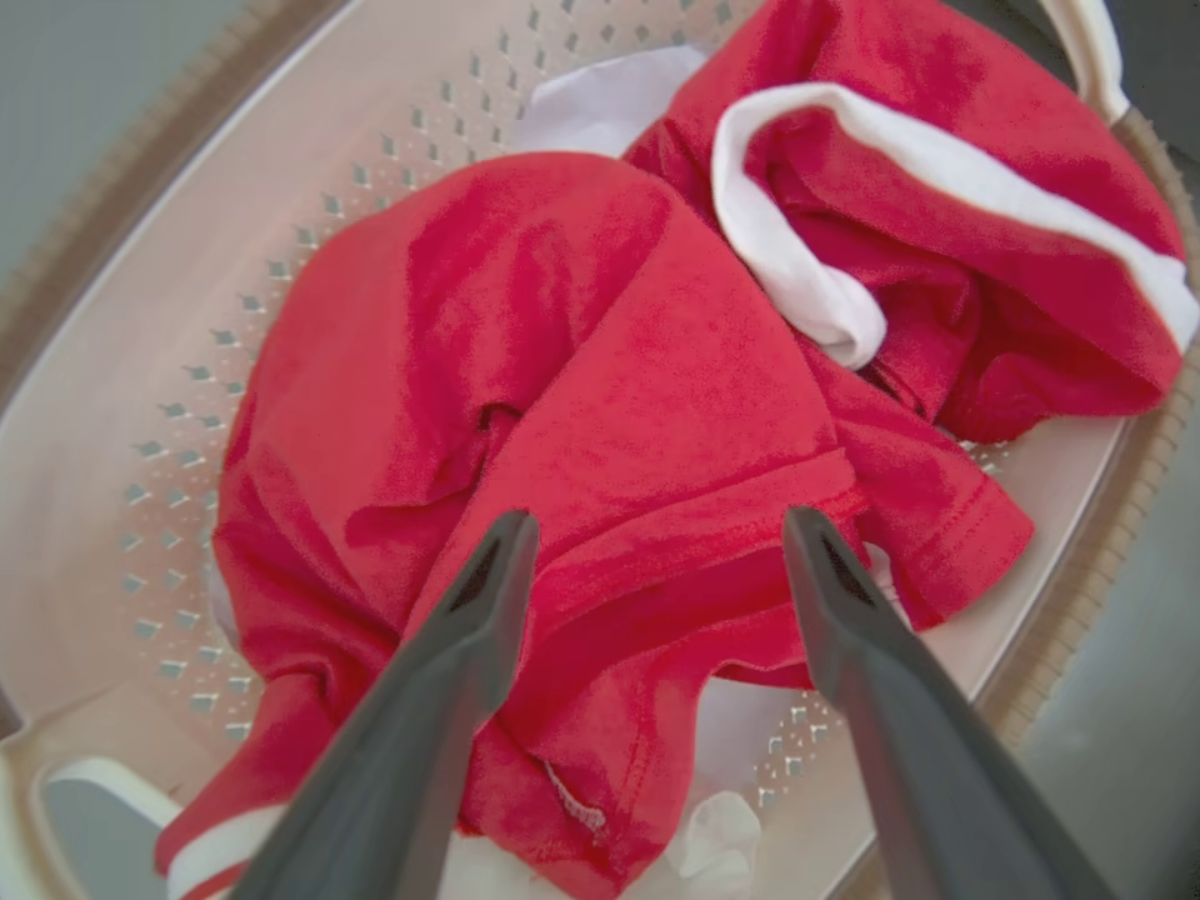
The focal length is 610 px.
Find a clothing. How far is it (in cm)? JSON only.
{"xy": [534, 354], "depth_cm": 16.1}
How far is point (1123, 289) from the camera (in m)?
0.133
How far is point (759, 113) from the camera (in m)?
0.147
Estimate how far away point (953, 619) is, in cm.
15.6
